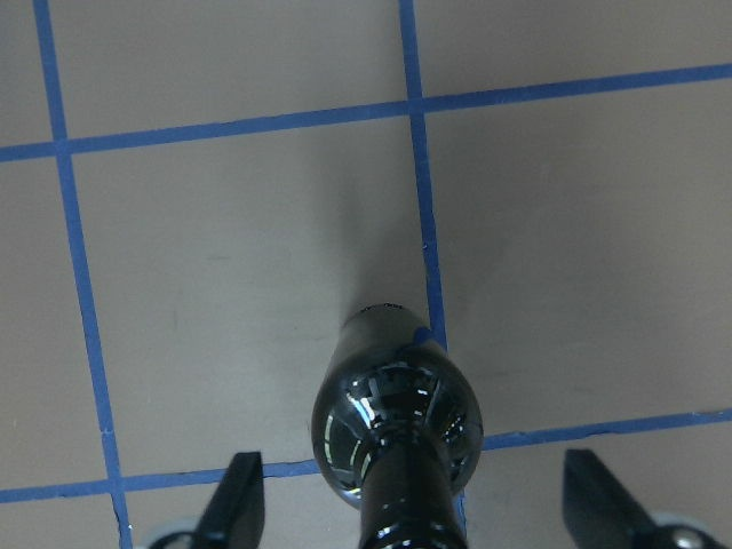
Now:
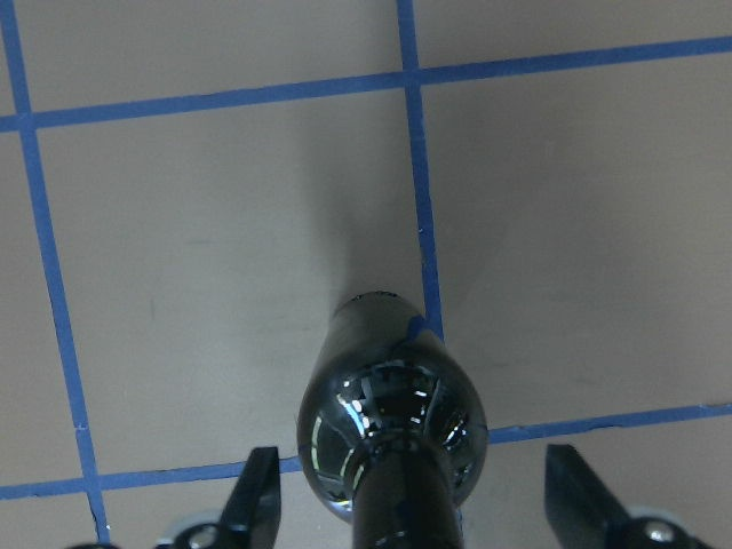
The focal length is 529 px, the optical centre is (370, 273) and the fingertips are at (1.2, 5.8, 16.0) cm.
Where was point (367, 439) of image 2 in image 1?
[373, 430]
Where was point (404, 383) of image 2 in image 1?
[407, 383]
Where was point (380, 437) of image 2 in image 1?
[385, 427]
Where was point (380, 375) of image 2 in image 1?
[385, 376]
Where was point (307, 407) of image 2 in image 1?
[319, 406]
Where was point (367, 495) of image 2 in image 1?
[373, 482]
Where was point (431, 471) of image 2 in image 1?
[431, 461]
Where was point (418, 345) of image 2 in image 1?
[421, 350]
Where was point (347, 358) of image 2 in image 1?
[355, 360]
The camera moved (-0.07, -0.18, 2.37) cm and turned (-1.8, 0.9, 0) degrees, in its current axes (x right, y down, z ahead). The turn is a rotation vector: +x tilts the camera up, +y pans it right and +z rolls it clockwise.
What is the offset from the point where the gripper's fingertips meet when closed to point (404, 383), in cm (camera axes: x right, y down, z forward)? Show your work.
Match in image 1: (407, 383)
Lens distortion: small
Without the rotation = (407, 383) rotated by (1.8, -0.9, 0) degrees = (398, 366)
Disparity in y = 366 − 383 = -17 px
Pixels from centre = 366 − 273 = 93 px
Depth = (focal length × move down − pixels from centre × move ahead) ÷ disparity = (529 × (-0.18) − 93 × 2.37) ÷ (-17) = (-95.22 − 220.41) ÷ (-17) = -315.63 ÷ (-17) = 18.6 cm
Right of the camera = (x − centre x) × depth ÷ focal length = (404 − 370) × 18.6 ÷ 529 = 1.2 cm
Down from the camera = (y − centre y) × depth ÷ focal length = (383 − 273) × 18.6 ÷ 529 = 3.9 cm
Offset = (right, down, depth) − fingertips = (1.2, 3.9, 18.6) − (1.2, 5.8, 16.0) = (0.0, -1.9, 2.6) cm
Between the fingers? no
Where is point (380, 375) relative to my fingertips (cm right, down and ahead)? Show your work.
Match in image 1: (385, 376)
Lens distortion: small
Without the rotation = (385, 376) rotated by (1.8, -0.9, 0) degrees = (377, 359)
Disparity in y = 359 − 375 = -16 px
Pixels from centre = 359 − 273 = 86 px
Depth = (focal length × move down − pixels from centre × move ahead) ÷ disparity = (529 × (-0.18) − 86 × 2.37) ÷ (-16) = (-95.22 − 203.82) ÷ (-16) = -299.04 ÷ (-16) = 18.7 cm
Right of the camera = (x − centre x) × depth ÷ focal length = (380 − 370) × 18.7 ÷ 529 = 0.4 cm
Down from the camera = (y − centre y) × depth ÷ focal length = (375 − 273) × 18.7 ÷ 529 = 3.6 cm
Offset = (right, down, depth) − fingertips = (0.4, 3.6, 18.7) − (1.2, 5.8, 16.0) = (-0.8, -2.2, 2.7) cm
Between the fingers? no
